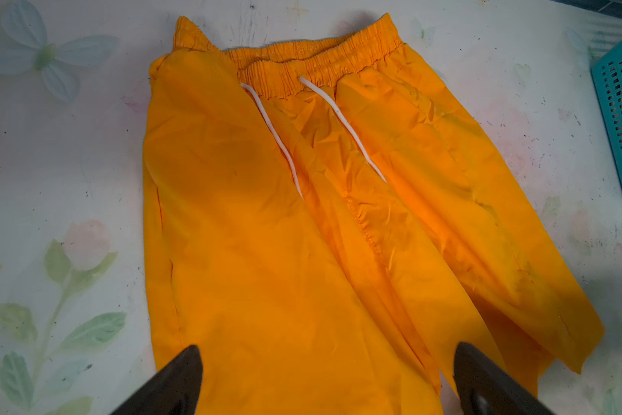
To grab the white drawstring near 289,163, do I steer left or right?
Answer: left
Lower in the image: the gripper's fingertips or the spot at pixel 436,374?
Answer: the spot at pixel 436,374
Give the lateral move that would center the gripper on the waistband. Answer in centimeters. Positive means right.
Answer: -6.5
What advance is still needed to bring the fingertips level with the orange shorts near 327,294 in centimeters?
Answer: 13.6
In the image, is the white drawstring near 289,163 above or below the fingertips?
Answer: above
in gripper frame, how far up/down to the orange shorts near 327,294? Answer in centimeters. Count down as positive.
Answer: 10.7
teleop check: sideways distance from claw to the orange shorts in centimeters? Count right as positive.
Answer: 0.3
